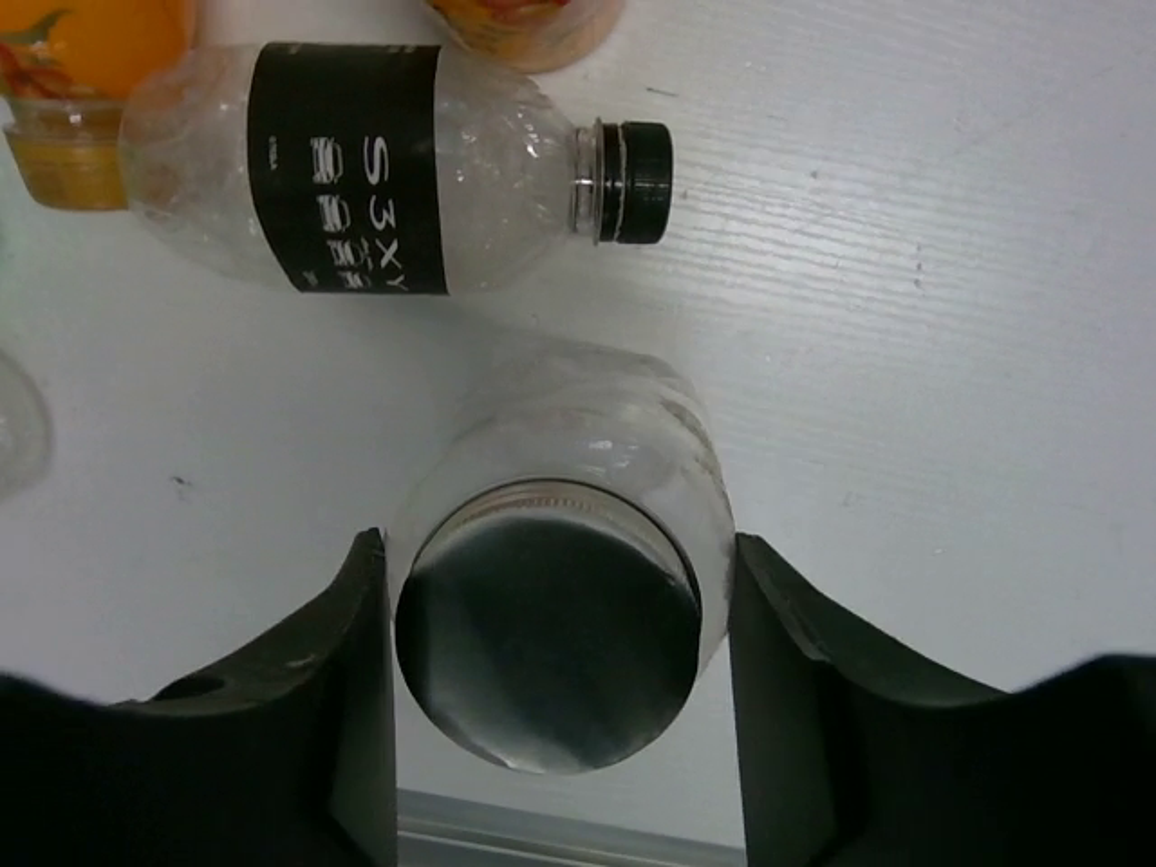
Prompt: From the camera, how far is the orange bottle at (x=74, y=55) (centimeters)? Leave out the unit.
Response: 16

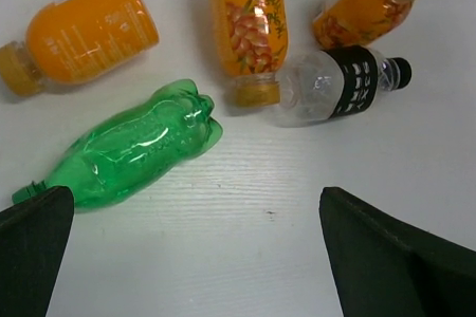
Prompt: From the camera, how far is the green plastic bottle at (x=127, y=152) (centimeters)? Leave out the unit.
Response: 30

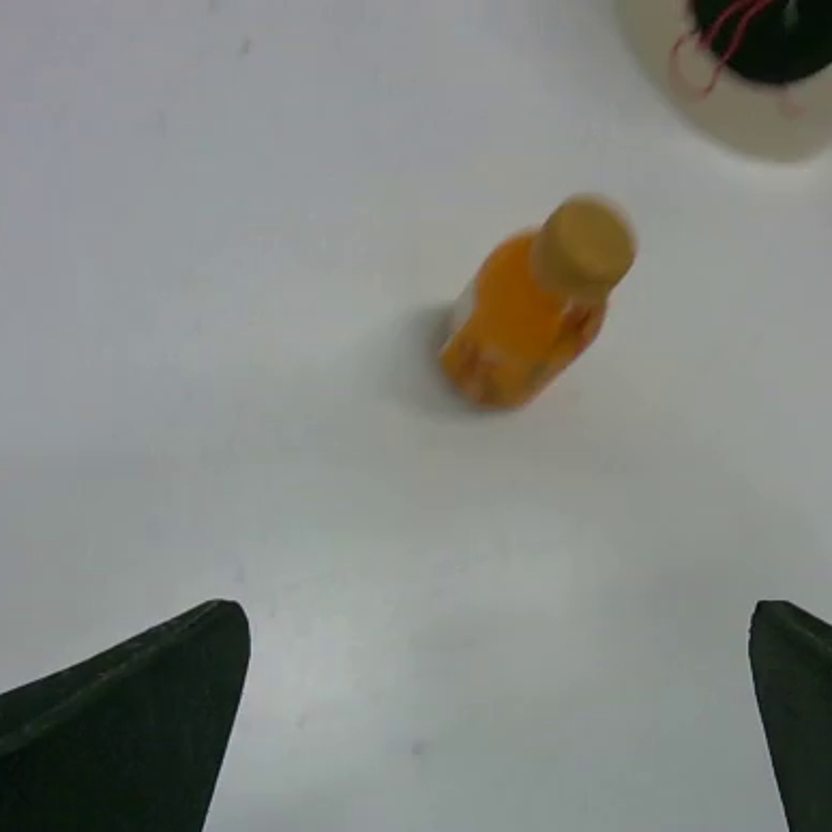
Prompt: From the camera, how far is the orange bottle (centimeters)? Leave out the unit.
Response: 36

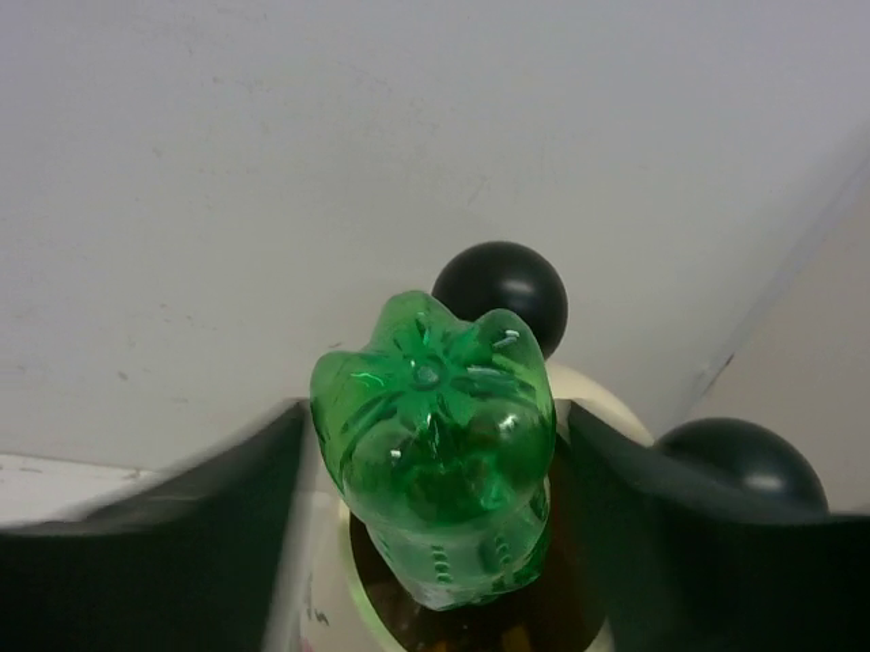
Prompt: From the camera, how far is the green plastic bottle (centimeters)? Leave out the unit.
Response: 11

